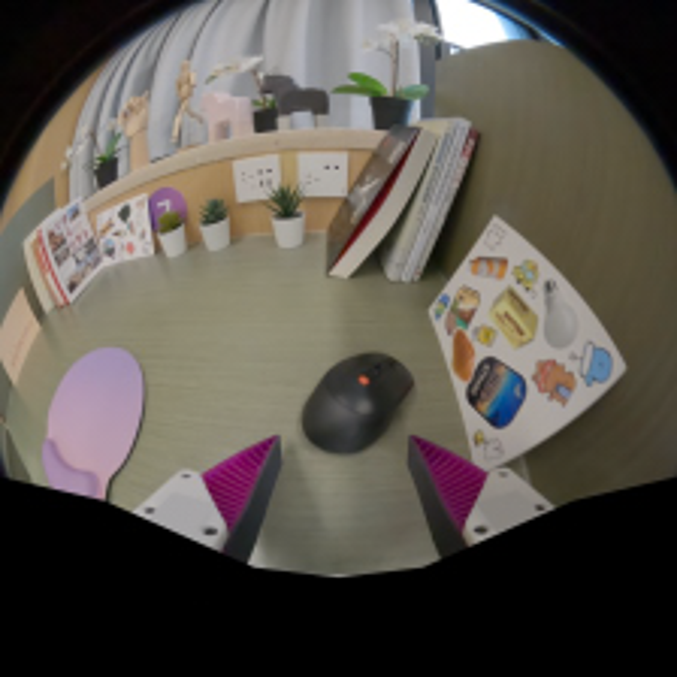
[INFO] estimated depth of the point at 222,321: 0.31 m
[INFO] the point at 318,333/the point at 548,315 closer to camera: the point at 548,315
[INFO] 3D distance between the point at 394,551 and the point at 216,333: 0.29 m
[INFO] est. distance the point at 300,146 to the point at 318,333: 0.34 m
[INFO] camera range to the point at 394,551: 0.14 m
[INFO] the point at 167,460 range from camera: 0.18 m
